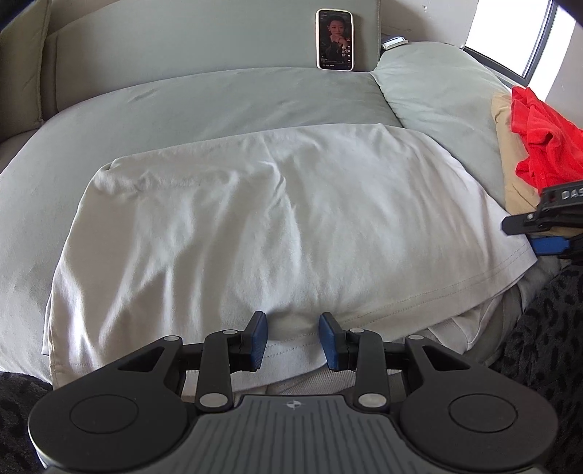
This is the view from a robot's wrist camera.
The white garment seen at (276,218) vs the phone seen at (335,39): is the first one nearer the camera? Yes.
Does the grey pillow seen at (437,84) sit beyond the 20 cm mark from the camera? Yes.
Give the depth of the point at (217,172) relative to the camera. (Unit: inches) 8.9 in.
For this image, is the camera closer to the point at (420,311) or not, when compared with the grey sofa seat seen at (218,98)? Yes.
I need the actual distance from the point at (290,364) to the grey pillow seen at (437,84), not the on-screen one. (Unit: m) 0.469 m.
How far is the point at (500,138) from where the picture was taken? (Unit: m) 0.226 m.
